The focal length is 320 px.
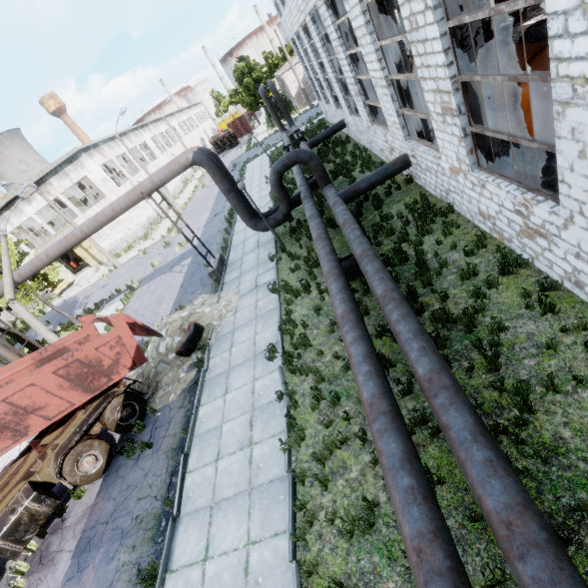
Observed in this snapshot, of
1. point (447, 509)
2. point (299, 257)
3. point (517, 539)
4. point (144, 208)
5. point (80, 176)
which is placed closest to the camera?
point (517, 539)

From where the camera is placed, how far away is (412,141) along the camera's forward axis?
11.2m

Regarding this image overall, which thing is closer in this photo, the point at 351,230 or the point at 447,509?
the point at 447,509

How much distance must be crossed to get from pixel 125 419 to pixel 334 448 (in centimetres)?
756

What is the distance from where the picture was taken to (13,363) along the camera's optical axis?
416 inches

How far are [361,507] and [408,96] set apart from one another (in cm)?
1256

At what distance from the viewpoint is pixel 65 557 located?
8194mm

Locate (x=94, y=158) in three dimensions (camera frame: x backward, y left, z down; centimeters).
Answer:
(-3395, 2052, -1394)

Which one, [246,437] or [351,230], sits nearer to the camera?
[246,437]

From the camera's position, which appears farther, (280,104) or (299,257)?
(280,104)

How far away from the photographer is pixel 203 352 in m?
11.6

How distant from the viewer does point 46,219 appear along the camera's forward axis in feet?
159

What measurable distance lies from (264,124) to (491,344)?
60.7 meters

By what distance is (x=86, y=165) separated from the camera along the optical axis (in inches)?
1301

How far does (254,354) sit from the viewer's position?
10171 millimetres

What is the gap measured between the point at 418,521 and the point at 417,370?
2.20 meters

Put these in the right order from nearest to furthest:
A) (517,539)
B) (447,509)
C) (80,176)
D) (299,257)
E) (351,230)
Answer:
1. (517,539)
2. (447,509)
3. (351,230)
4. (299,257)
5. (80,176)

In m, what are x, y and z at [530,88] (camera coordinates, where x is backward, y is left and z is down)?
(-8.87, -6.63, -5.74)

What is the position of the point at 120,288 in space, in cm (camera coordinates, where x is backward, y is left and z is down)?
(-2611, 1390, -44)

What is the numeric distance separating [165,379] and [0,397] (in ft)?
14.4

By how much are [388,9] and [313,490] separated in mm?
13458

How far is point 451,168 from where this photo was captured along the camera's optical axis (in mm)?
8784

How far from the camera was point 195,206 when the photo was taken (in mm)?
35156
